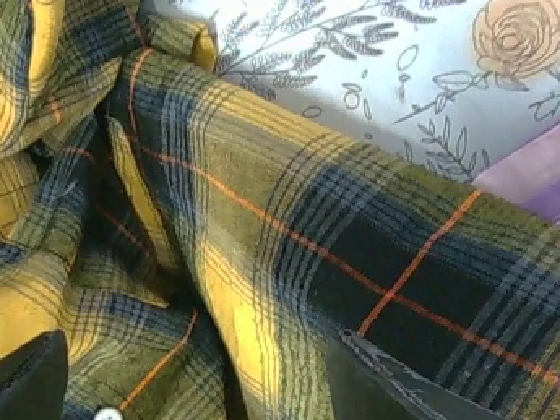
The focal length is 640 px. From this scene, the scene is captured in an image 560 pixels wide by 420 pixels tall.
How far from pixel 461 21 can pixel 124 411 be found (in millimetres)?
191

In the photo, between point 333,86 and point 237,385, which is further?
point 237,385

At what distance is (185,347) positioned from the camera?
0.253 metres

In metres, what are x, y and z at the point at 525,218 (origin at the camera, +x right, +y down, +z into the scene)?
(0.062, 0.002, 0.171)

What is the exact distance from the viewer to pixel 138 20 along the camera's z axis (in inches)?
10.35

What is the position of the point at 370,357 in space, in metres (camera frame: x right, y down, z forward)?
(0.017, 0.027, 0.119)

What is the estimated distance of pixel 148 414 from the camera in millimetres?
249

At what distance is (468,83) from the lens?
20.5cm

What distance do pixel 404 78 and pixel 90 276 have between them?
13.3 centimetres

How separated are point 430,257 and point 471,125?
0.184 ft

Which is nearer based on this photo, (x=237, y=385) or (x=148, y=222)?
(x=237, y=385)

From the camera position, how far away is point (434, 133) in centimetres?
21.4

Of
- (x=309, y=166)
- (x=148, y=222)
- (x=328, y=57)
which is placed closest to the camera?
(x=309, y=166)

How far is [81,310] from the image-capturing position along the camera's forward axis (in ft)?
0.746

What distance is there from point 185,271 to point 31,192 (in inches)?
2.84

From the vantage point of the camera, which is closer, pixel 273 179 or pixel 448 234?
pixel 448 234

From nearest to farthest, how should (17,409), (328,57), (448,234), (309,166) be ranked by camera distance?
1. (17,409)
2. (448,234)
3. (309,166)
4. (328,57)

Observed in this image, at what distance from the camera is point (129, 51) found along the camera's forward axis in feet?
0.821

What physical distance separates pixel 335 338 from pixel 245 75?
0.138 meters

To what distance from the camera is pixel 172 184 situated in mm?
244

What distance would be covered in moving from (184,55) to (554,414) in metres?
0.183

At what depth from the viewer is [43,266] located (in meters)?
0.222

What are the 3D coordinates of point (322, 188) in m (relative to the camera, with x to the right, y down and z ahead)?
(0.012, -0.006, 0.189)
